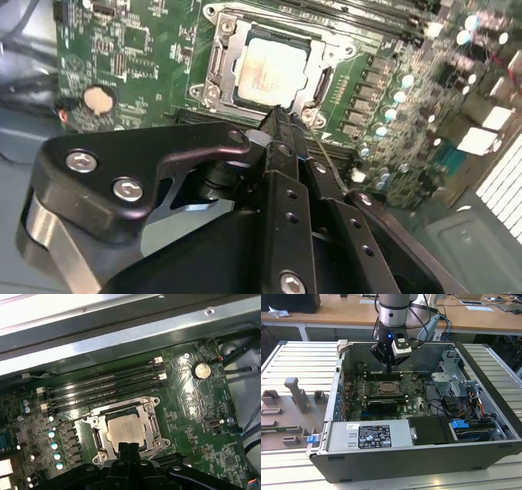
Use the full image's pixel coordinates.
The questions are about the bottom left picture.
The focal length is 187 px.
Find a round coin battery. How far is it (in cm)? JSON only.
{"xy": [202, 369], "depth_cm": 23.3}
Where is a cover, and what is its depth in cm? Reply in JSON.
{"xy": [100, 435], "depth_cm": 23.3}
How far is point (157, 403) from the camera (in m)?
0.239
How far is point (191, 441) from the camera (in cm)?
23.9
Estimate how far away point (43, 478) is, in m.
0.239
